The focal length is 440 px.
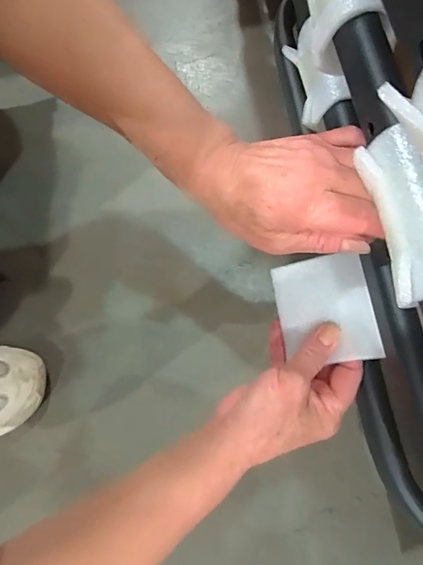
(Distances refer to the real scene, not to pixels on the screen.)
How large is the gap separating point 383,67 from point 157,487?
0.277 m

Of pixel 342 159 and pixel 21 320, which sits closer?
pixel 342 159

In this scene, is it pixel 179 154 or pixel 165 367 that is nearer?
pixel 179 154

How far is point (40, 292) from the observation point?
53.8cm

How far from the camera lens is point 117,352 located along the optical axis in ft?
1.690

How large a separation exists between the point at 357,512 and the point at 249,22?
2.128 ft

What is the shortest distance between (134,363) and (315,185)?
34.6 cm

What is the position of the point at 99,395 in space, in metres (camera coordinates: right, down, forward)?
(-0.115, 0.113, 0.504)

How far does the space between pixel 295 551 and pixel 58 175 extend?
1.617ft

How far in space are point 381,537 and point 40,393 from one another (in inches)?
14.58

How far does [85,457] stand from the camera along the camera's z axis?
49.5 centimetres

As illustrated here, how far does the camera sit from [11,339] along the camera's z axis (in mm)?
524

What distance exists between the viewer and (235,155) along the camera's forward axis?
25.5cm

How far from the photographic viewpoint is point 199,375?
0.508m

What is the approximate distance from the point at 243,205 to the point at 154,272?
0.294 metres

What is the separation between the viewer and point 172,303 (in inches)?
20.44

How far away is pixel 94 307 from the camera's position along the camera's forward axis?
20.76 inches

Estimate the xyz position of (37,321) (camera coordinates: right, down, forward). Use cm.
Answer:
(-19.2, 3.7, 52.9)

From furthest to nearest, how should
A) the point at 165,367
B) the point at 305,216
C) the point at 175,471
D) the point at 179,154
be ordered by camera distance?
the point at 165,367 → the point at 175,471 → the point at 179,154 → the point at 305,216

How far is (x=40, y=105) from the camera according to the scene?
0.596 m

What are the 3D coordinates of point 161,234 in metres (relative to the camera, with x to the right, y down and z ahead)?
(-0.058, -0.064, 0.531)

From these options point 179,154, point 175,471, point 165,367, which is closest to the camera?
point 179,154

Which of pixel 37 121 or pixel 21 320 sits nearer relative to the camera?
pixel 21 320
